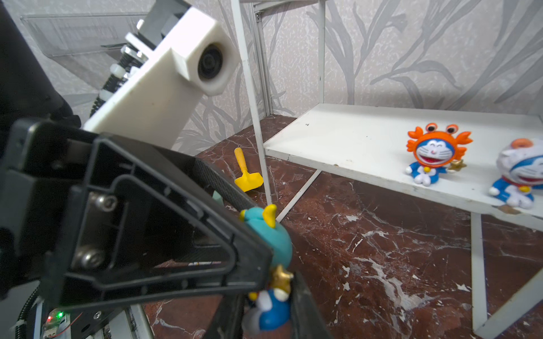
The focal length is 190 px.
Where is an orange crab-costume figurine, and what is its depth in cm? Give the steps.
Pixel: (434, 147)
Edges: (436, 181), (440, 131)
Size in the image = √((440 - 436)² + (181 - 131)²) = 50 px
Physical size ≈ 4.4 cm
Depth = focal length × physical size / size in the image = 190 × 4.4 / 50 = 16.7 cm
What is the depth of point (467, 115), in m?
0.26
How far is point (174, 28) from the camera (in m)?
0.10
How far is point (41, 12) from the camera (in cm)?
41.4
